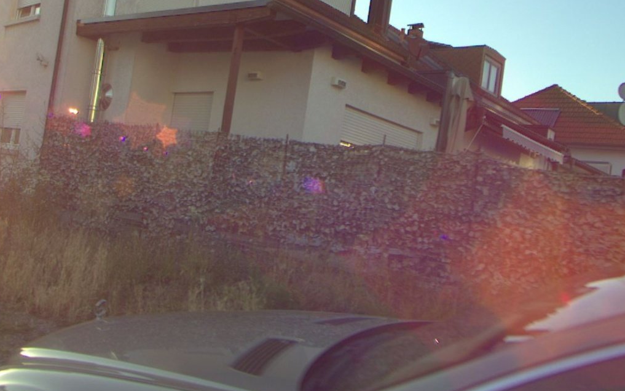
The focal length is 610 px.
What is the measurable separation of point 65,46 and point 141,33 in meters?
1.98

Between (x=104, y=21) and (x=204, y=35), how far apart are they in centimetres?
209

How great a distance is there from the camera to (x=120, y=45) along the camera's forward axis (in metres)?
10.4

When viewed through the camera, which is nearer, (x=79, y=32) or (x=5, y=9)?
(x=79, y=32)

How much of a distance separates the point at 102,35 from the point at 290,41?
359cm

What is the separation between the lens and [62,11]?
35.1 feet

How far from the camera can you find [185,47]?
10306 mm

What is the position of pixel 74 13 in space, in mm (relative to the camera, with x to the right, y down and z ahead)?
(-4354, -3189, 10408)

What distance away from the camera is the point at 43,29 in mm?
11019

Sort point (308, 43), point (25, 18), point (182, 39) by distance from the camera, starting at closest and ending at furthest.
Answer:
point (308, 43)
point (182, 39)
point (25, 18)

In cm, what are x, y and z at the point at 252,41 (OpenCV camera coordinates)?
(-91, -220, 893)

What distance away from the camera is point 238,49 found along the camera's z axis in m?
7.99

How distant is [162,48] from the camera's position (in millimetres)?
10524

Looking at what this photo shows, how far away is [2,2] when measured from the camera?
1236 centimetres

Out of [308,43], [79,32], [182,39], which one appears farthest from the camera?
[79,32]

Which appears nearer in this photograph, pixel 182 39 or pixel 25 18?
pixel 182 39

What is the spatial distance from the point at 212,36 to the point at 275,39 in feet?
3.81

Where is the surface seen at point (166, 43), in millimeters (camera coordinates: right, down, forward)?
(-2475, -2457, 9867)

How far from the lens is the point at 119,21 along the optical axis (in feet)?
31.6

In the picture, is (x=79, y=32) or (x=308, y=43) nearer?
(x=308, y=43)

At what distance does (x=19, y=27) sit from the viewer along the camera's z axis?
11661 mm

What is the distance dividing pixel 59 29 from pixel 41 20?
0.85m

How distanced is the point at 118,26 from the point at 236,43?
9.23 ft
